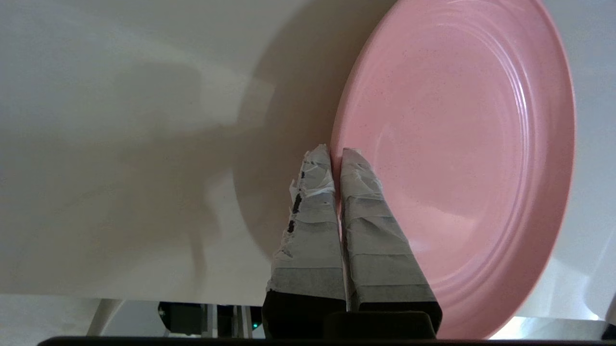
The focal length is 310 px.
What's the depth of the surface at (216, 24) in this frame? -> 13.0 cm.
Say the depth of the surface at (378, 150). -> 17.2 cm.
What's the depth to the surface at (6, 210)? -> 11.5 cm.
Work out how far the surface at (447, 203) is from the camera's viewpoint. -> 20.1 cm.
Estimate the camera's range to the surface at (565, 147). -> 21.0 cm.
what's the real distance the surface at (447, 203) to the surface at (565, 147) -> 9.2 cm.
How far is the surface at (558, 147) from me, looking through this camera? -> 21.2 cm.
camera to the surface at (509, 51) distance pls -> 19.5 cm.
